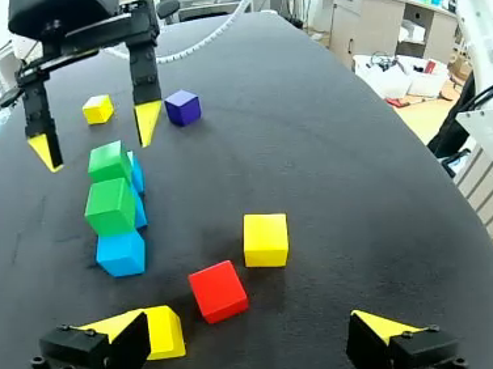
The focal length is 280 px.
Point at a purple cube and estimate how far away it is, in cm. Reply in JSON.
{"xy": [184, 104], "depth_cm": 29.3}
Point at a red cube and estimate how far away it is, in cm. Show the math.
Position in the image: (215, 285)
Opposite edges: (196, 301), (240, 283)
Apparent size = √((240 − 196)² + (301 − 283)²) = 48 px
True size ≈ 3.0 cm
Distance = focal length × true size ÷ apparent size = 280 × 3.0 ÷ 48 = 17.5 cm
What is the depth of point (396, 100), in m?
1.69
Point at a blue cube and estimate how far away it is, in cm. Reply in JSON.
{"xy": [119, 254], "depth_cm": 18.6}
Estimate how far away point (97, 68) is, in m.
0.47
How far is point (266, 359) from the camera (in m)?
0.17
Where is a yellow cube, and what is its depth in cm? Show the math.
Position in the image: (265, 230)
Opposite edges: (266, 215), (266, 266)
Apparent size = 266 − 215 = 51 px
True size ≈ 3.8 cm
Distance = focal length × true size ÷ apparent size = 280 × 3.8 ÷ 51 = 20.9 cm
